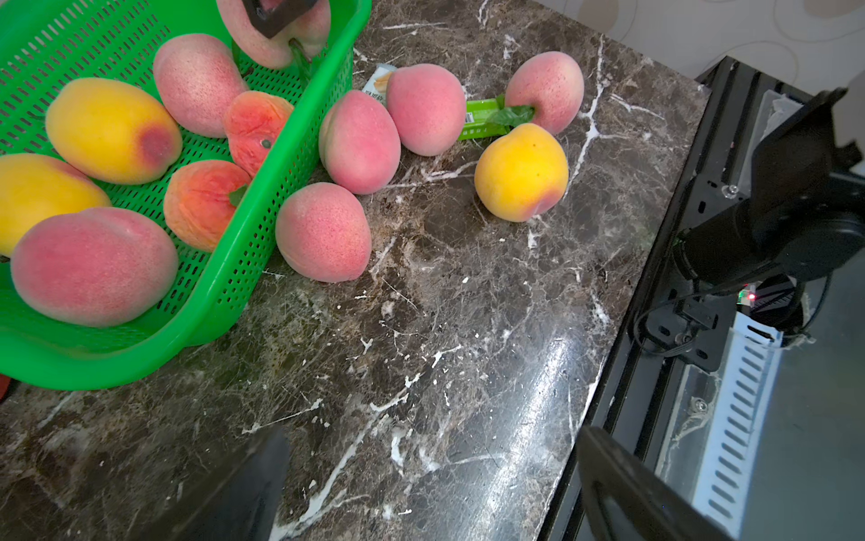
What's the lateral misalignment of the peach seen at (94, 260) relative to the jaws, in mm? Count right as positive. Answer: -218
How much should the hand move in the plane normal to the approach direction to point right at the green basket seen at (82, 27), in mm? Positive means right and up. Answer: (-313, 146)
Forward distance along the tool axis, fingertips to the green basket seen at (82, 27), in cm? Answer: 27.4
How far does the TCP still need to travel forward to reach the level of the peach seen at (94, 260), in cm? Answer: 11.6
